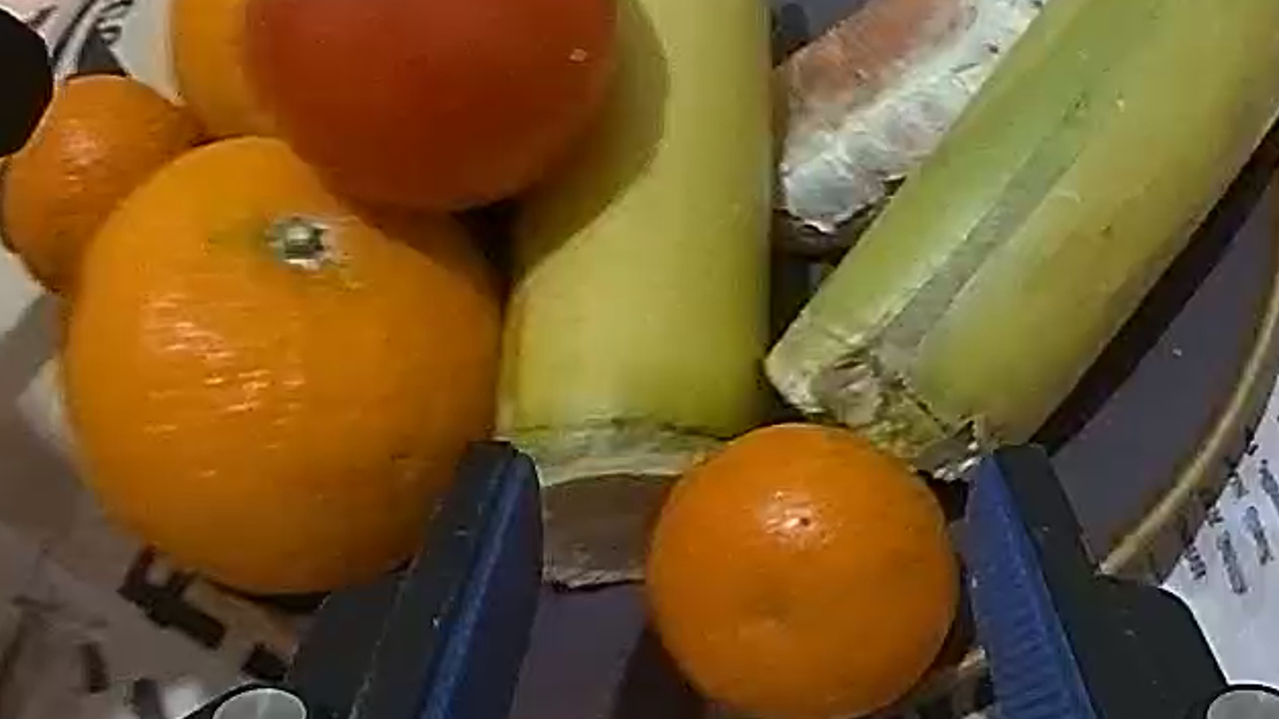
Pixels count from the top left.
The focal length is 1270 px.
Question: I need the width of the small orange near (797,560).
Answer: 3.4 centimetres

Question: Distance between the red tomato near (434,9) and the green corn husk near (1161,64) please
Answer: 8.9 centimetres

Question: Of the green corn husk near (1161,64) and the small orange near (797,560), which is a longer way from the camera?
Answer: the green corn husk

